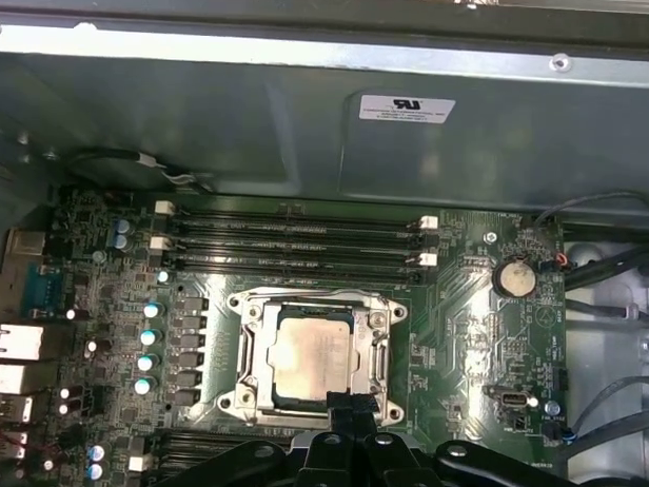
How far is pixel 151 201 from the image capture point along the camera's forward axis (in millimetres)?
253

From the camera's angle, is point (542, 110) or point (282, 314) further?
point (282, 314)

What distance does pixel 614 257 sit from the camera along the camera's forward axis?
9.94 inches

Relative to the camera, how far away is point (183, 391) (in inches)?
8.98

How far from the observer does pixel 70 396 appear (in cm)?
22.3

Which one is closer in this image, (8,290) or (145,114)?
(145,114)

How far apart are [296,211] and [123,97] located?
0.404 feet

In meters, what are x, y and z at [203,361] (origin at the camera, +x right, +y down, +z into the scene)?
(-0.069, 0.067, 0.236)

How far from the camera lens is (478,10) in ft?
0.335

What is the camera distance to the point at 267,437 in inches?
8.97

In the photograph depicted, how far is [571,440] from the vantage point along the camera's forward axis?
0.679ft

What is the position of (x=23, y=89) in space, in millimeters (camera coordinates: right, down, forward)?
(-98, -50, 136)

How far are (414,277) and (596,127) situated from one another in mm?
123

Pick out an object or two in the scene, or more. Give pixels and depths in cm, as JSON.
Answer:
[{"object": "cpu", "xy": [311, 355], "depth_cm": 22.9}, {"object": "case wall", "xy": [306, 131], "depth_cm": 16.4}]

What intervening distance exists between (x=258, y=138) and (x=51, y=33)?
8.3cm

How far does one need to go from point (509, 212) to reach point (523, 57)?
0.533 feet

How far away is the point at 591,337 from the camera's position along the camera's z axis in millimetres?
251

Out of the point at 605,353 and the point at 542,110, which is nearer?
the point at 542,110
